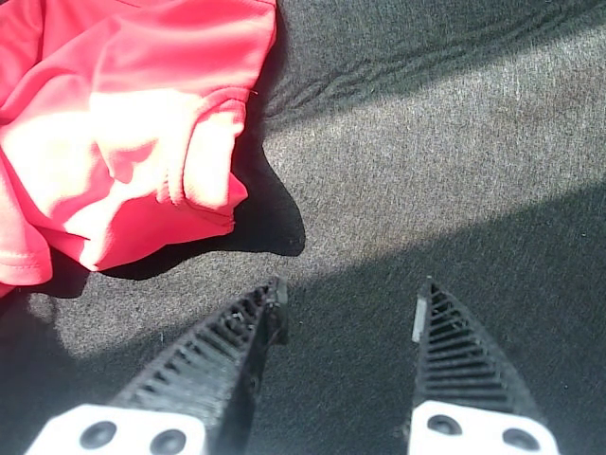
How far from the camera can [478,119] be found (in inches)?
10.32

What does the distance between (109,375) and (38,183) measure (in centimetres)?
10.9

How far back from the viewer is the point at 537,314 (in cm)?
25.3

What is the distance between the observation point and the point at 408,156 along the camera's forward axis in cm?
25.8

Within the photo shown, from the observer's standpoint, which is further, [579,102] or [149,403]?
[579,102]

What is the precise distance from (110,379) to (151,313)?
0.136 feet

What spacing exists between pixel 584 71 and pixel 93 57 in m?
0.287

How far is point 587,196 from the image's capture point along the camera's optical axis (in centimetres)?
26.1

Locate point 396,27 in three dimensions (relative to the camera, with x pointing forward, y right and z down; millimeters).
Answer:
(265, 60, -119)

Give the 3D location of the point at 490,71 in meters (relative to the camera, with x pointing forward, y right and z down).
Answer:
(0.265, 0.117, -0.092)

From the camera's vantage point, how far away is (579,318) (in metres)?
0.254

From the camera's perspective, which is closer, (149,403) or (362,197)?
(149,403)

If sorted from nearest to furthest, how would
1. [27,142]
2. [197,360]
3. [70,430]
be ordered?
[70,430]
[197,360]
[27,142]

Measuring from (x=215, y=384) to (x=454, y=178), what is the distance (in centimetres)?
21.0

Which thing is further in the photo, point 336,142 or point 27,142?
point 336,142

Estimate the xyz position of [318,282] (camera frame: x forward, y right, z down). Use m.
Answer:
(0.248, 0.011, 0.035)

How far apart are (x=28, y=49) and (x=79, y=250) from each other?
0.112 meters

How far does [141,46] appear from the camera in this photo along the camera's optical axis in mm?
221

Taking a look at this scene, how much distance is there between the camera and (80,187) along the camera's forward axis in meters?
0.213

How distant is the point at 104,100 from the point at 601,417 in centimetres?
32.2

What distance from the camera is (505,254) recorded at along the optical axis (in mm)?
256

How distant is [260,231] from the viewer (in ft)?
0.817

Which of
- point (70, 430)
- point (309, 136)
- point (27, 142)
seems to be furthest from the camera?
point (309, 136)
